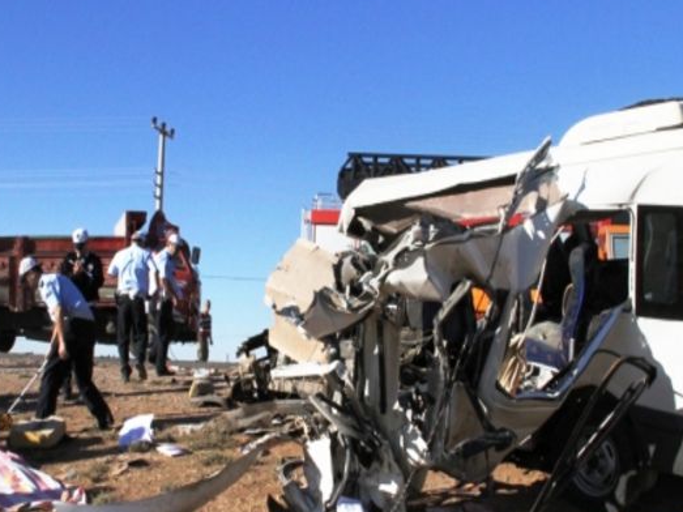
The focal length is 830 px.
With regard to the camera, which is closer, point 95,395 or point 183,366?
point 95,395

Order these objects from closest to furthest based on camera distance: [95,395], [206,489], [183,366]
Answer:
[206,489] → [95,395] → [183,366]

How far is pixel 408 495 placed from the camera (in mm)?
4772

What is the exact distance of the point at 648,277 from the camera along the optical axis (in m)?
5.22

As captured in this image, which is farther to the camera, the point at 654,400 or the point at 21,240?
the point at 21,240

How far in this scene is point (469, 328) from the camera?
4925 mm

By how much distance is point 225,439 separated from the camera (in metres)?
7.10

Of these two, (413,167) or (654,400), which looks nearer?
(654,400)

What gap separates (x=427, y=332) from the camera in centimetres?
557

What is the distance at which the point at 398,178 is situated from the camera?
6517 mm

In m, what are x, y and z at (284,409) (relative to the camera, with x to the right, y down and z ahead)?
(-0.36, 0.95, 5.15)

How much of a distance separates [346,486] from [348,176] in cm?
1112

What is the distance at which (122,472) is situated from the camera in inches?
242

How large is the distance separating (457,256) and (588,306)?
1.66m

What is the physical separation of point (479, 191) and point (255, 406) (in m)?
2.23

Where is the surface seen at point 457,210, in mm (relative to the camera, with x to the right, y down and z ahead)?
(859, -332, 6225)

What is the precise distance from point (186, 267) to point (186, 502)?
37.8ft

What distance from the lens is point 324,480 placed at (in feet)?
15.4

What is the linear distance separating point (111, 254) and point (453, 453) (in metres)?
13.0

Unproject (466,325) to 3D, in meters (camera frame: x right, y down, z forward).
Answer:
(0.74, 0.41, 4.94)

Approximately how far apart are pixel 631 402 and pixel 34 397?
6679 mm

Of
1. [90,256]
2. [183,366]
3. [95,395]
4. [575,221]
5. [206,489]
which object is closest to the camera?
[206,489]

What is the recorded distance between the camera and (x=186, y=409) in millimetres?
8646
